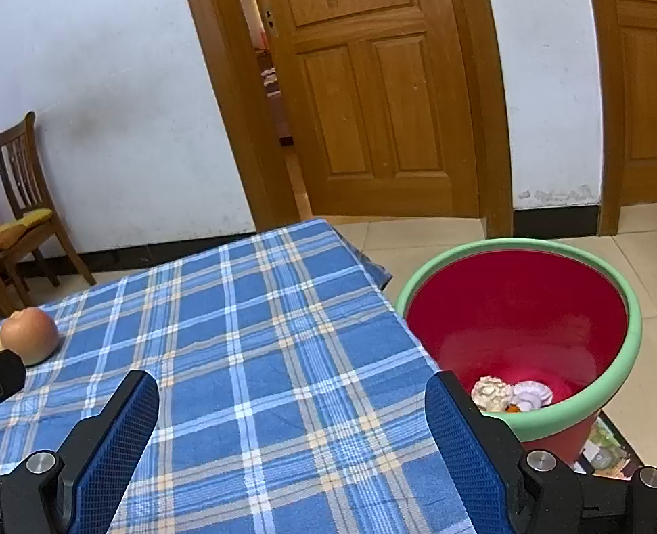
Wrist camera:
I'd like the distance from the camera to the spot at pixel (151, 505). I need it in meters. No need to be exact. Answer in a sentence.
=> In this image, the depth of the spot at pixel (151, 505) is roughly 0.23 m.
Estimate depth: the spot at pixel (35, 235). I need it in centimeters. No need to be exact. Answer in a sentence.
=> Measured from the camera, the spot at pixel (35, 235) is 152 cm away.
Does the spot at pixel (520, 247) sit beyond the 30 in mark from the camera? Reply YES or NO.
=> NO.
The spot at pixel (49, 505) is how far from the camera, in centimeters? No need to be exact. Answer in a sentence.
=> The spot at pixel (49, 505) sits 6 cm from the camera.
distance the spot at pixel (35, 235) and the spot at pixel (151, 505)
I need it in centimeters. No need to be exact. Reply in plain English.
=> Straight-line distance, the spot at pixel (35, 235) to the spot at pixel (151, 505): 176 cm.
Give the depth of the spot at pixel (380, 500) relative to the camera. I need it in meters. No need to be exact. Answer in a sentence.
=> The camera is separated from the spot at pixel (380, 500) by 0.22 m.
